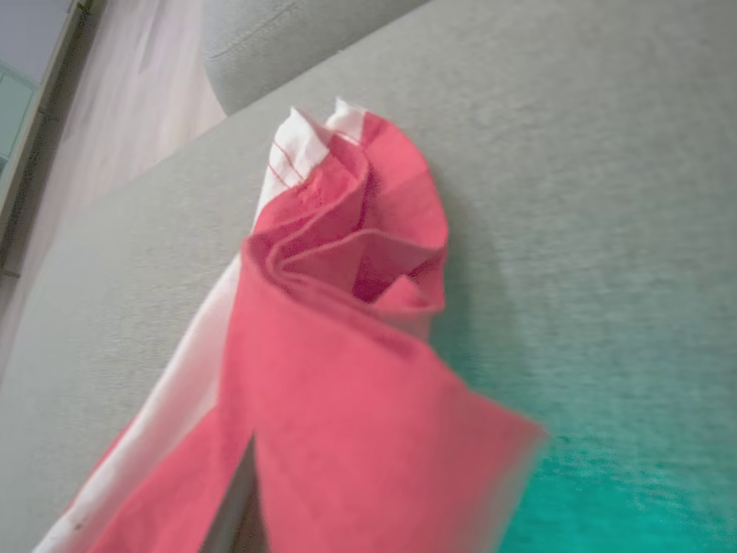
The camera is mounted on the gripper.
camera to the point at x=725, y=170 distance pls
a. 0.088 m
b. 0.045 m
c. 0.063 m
a.
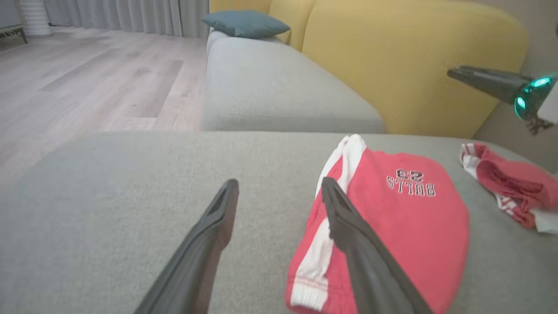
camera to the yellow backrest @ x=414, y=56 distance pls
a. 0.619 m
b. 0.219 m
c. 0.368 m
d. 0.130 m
a.
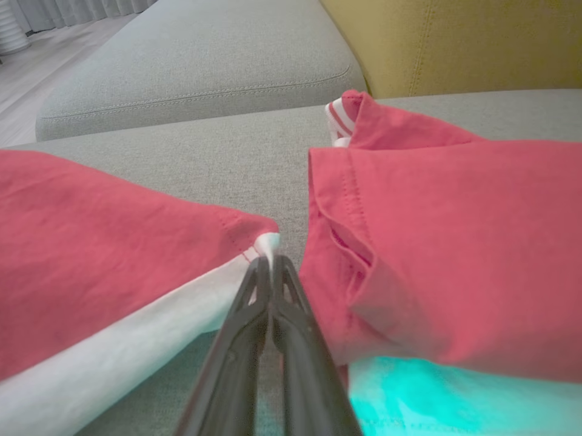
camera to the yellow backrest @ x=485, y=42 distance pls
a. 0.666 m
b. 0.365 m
b.
